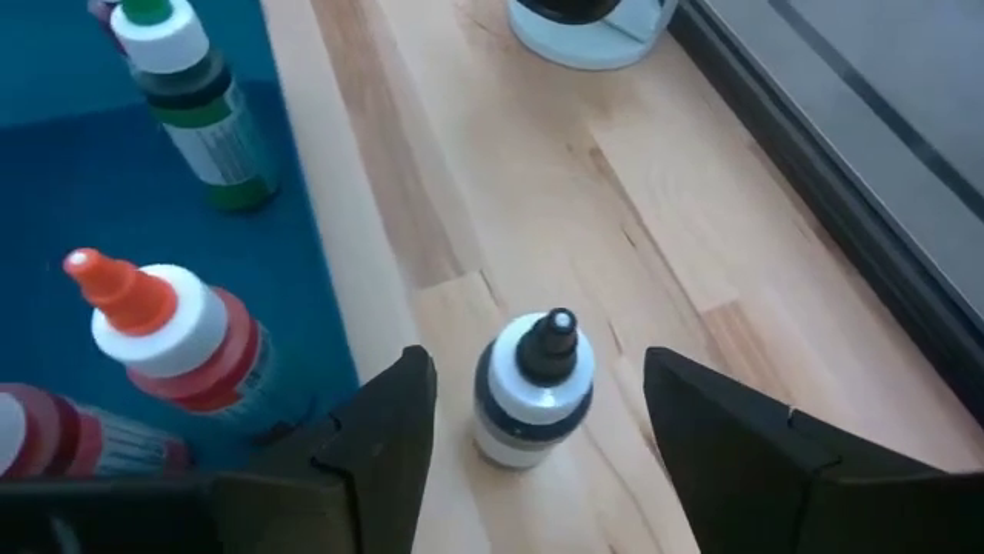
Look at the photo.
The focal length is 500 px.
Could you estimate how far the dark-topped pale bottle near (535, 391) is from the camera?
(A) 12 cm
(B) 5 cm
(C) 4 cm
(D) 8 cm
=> (A) 12 cm
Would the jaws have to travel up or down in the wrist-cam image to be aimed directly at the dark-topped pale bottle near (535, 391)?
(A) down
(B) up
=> (A) down
